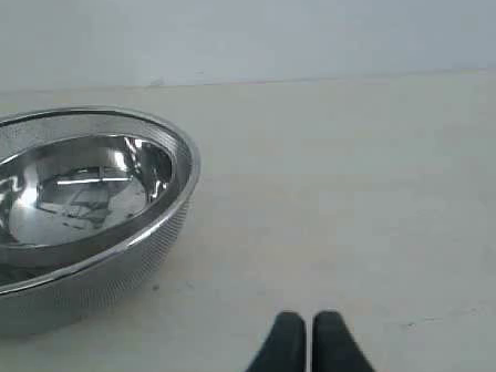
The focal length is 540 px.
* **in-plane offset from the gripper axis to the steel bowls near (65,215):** 7 inches left; 3 inches down
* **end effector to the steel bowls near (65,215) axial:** 11 inches
